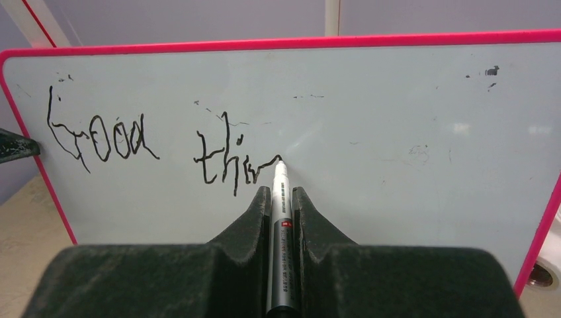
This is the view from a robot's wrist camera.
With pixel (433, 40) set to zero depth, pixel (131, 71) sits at 5.5 cm.
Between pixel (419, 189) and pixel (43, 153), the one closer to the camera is pixel (419, 189).
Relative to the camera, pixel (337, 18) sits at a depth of 46.9 cm.
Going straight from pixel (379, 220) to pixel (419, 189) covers 3.6 cm.
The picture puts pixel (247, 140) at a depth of 20.6 cm.
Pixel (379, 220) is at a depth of 20.6 cm.
